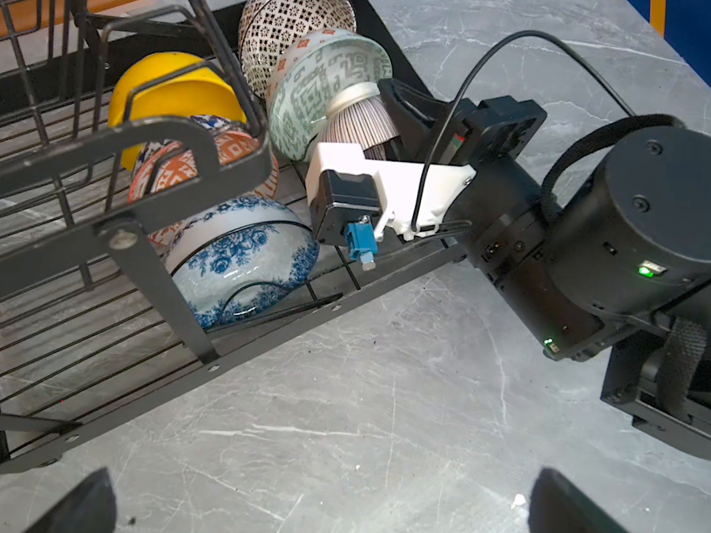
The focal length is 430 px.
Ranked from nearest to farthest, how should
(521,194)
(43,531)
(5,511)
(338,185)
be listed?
(43,531) → (338,185) → (521,194) → (5,511)

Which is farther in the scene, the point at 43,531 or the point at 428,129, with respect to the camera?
the point at 428,129

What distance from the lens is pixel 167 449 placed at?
1.058 ft

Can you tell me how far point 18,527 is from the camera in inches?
11.47

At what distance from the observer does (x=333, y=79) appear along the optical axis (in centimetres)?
33.4

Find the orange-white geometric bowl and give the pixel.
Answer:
(185,175)

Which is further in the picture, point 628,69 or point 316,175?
point 628,69

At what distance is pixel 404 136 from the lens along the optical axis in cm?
28.3

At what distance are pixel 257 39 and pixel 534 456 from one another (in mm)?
393

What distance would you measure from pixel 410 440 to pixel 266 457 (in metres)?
0.115

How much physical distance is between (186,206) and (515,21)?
0.537 meters

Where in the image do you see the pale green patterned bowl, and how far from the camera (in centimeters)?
(325, 74), 32.8 centimeters

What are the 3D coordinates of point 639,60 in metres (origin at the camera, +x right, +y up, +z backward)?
(0.342, 0.234, -0.537)

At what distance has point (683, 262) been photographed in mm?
167

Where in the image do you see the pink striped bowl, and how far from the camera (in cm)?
[354,124], 30.9 cm

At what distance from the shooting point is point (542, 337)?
0.253 m

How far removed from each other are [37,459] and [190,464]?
101mm

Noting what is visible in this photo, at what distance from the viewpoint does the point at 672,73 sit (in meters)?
0.537

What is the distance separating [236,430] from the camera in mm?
335

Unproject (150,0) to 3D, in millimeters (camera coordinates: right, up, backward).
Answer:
(-244, 294, -478)
